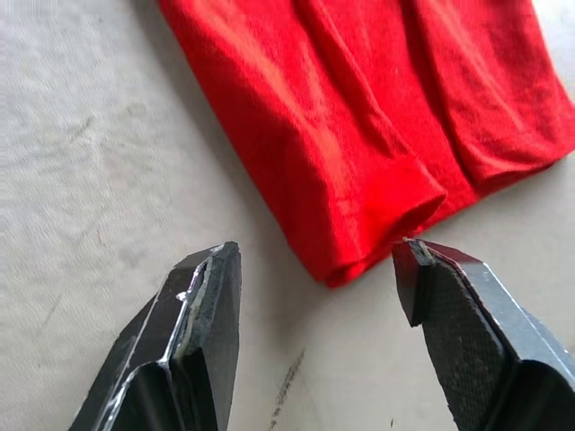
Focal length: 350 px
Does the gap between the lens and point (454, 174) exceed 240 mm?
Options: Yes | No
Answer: No
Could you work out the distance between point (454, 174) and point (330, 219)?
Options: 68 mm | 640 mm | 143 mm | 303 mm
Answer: 68 mm
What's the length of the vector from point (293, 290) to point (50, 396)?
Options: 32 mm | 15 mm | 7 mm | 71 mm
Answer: 71 mm
